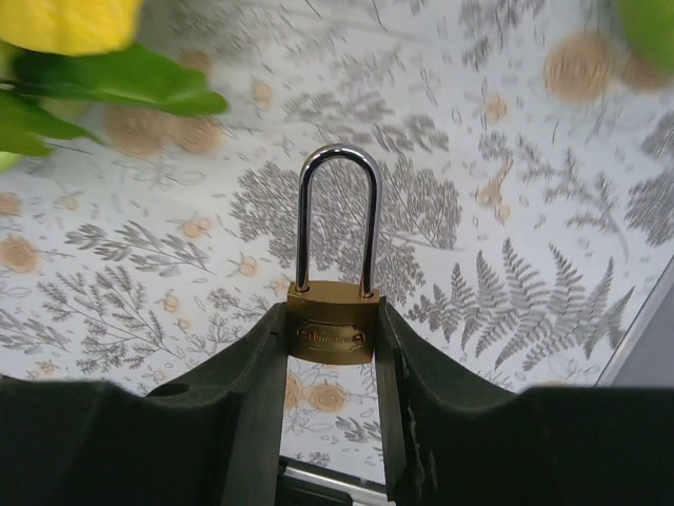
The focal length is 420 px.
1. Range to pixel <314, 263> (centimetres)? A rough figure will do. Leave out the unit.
29
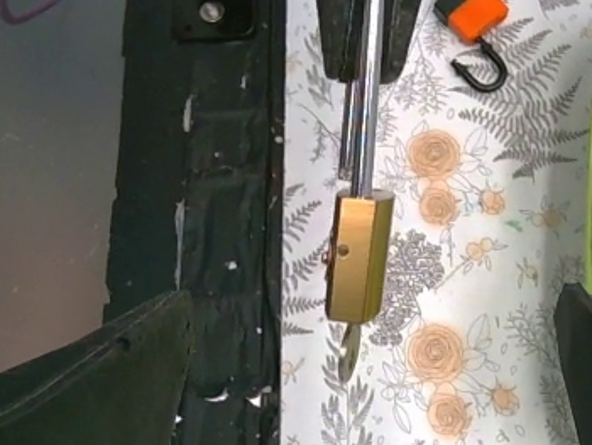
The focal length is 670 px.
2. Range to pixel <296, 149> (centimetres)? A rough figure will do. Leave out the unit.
51
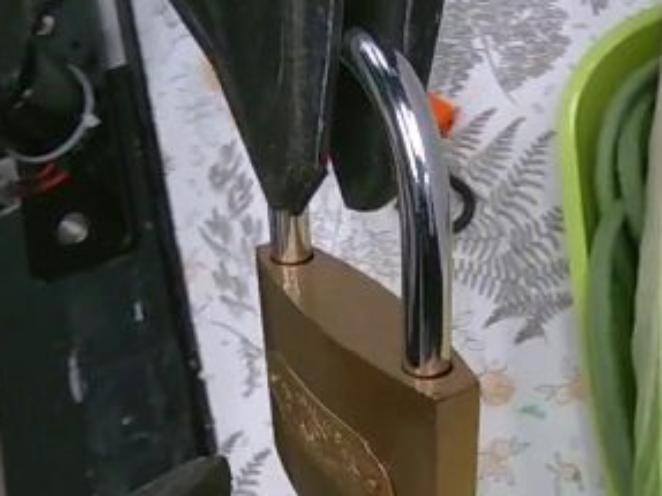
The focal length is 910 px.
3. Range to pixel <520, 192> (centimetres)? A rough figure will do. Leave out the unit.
48
